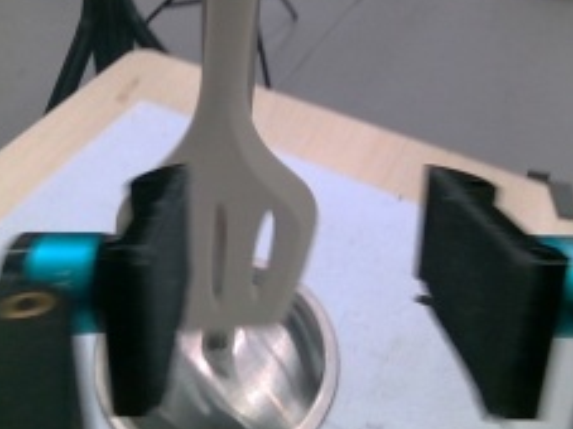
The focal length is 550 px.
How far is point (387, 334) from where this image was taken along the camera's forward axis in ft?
1.20

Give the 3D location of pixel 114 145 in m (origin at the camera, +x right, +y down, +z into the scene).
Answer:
(-0.147, -0.059, 0.458)

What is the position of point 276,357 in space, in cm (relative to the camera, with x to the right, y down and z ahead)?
(-0.7, 8.6, 33.9)

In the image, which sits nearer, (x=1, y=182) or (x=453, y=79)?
(x=1, y=182)

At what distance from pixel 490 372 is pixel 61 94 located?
1.38 m

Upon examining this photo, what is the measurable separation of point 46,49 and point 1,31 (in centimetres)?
19.3

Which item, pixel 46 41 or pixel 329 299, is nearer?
pixel 329 299

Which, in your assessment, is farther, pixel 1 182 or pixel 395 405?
pixel 1 182

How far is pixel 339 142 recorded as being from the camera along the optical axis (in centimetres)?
51.1

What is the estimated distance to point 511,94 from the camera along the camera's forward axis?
1752 mm

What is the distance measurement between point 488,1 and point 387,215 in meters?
2.08

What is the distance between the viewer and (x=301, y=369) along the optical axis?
33.7 centimetres

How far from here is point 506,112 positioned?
1687 mm

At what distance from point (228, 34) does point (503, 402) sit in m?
0.13

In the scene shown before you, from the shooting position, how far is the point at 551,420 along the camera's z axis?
1.110 ft

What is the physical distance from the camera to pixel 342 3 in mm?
2050

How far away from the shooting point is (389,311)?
37.7 centimetres

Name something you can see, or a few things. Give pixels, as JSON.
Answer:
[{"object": "spatula", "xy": [241, 223]}]
